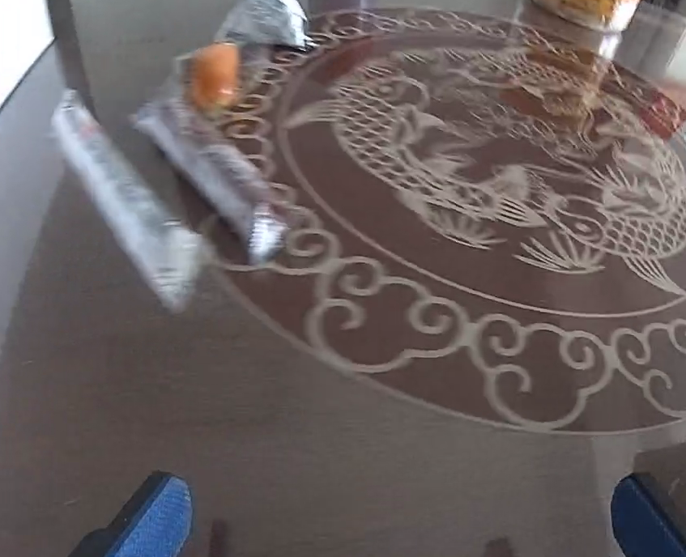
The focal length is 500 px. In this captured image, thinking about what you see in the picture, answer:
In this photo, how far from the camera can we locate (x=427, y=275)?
190 mm

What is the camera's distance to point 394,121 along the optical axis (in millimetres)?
250

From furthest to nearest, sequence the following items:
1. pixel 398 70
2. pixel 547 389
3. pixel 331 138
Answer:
pixel 398 70, pixel 331 138, pixel 547 389

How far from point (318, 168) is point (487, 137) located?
9.4cm

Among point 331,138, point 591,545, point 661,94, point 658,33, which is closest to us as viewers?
point 591,545

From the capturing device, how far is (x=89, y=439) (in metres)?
0.14

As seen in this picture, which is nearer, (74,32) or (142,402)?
(142,402)

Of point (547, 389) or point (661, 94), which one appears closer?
point (547, 389)

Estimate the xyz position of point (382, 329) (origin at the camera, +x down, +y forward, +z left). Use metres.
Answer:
(0.018, 0.175, -0.014)

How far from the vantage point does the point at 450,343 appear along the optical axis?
17.3cm

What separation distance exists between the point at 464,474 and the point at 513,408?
30mm

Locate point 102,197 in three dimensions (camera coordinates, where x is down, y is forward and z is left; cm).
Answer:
(-3.5, 18.7, 9.9)

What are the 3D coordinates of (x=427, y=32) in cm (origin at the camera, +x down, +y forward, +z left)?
(-17.7, 32.2, -5.5)

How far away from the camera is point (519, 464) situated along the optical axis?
0.15 meters

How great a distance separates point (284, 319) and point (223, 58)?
6.17 inches

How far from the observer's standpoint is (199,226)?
19.9 centimetres

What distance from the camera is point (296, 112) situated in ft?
0.82

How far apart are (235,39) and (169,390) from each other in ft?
0.75

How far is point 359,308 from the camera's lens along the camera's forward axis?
0.18m

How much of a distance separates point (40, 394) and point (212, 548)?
0.274 ft

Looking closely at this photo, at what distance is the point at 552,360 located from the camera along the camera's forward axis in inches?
6.71

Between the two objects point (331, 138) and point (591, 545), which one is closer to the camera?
point (591, 545)

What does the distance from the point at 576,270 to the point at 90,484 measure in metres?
0.20
